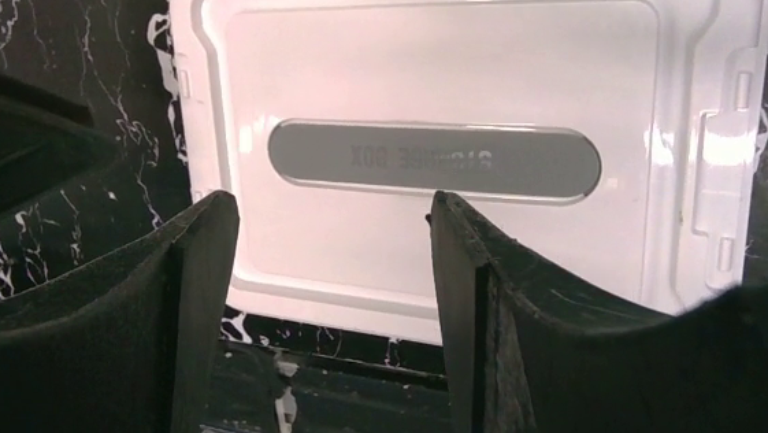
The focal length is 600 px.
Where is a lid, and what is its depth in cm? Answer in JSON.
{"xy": [515, 66], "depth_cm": 27.1}
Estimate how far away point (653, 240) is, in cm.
26.7
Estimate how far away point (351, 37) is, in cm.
29.7
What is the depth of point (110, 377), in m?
0.072
